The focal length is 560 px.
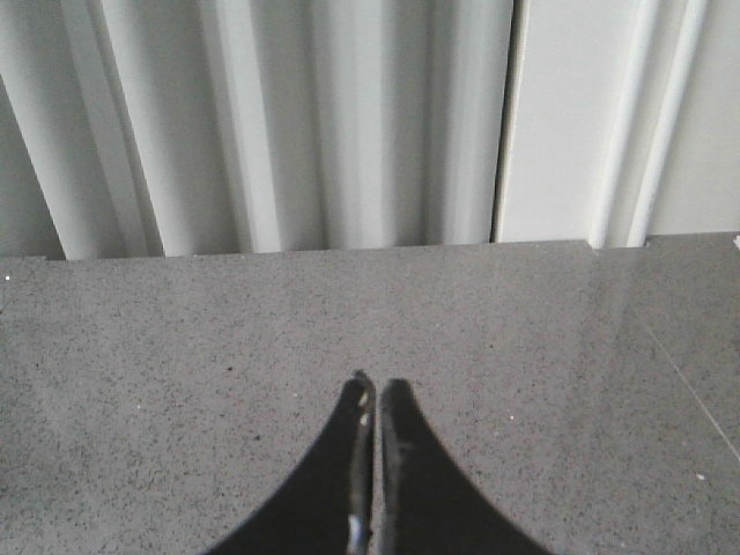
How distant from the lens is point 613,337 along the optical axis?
562 millimetres

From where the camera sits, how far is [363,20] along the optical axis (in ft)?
1.95

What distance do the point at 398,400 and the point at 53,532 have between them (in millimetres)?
414

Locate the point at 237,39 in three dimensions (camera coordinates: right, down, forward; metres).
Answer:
(-0.144, -0.238, 0.602)

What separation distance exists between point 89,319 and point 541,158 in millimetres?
537

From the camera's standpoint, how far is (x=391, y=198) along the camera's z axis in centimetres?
69.5

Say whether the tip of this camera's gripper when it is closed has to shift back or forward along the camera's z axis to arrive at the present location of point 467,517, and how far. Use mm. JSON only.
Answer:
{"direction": "back", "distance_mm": 48}

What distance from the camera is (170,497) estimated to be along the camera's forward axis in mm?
425

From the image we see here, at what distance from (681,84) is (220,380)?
56.7 centimetres

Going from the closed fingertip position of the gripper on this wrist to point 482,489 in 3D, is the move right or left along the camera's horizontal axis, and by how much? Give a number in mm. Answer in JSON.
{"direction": "right", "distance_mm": 80}

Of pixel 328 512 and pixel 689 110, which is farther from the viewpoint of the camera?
pixel 689 110

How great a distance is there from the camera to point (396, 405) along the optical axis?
0.10 metres

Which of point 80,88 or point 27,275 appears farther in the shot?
point 27,275

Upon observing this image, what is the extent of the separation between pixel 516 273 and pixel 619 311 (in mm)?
119

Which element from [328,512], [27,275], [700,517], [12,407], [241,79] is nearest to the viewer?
[328,512]

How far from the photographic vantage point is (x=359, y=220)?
0.72 metres

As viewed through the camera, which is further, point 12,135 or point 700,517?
point 12,135

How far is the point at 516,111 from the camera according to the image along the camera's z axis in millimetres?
638

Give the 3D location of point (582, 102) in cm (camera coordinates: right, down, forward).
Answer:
(23.1, -18.1, 63.2)

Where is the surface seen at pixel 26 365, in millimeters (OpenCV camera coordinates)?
(-334, 96, 548)

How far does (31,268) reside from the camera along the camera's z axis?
0.70m

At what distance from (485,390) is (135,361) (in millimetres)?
334

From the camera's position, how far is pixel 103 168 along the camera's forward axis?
0.69m

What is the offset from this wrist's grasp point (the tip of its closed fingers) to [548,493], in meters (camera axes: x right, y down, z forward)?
(0.127, 0.135, 0.300)

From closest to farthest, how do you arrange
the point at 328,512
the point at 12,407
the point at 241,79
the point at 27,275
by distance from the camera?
the point at 328,512, the point at 12,407, the point at 241,79, the point at 27,275

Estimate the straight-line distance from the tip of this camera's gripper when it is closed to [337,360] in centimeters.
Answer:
43.4

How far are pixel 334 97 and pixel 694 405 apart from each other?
47.3 cm
